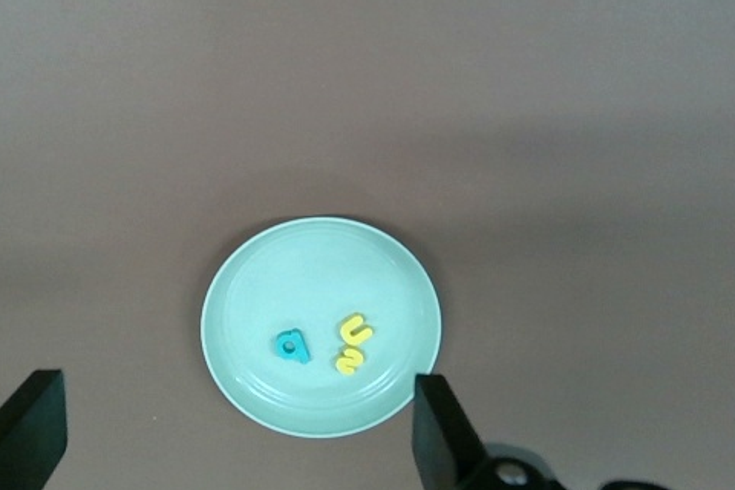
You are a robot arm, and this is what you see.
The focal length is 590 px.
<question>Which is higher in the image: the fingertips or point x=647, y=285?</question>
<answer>point x=647, y=285</answer>
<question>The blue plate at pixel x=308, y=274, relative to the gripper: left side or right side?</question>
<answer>right</answer>
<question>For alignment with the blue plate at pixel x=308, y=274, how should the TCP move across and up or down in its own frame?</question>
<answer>right: 3.5 cm and down: 6.6 cm</answer>
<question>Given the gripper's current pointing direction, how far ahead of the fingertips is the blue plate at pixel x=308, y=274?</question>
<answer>roughly 32.9 cm</answer>
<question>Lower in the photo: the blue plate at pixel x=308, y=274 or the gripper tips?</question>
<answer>the gripper tips</answer>
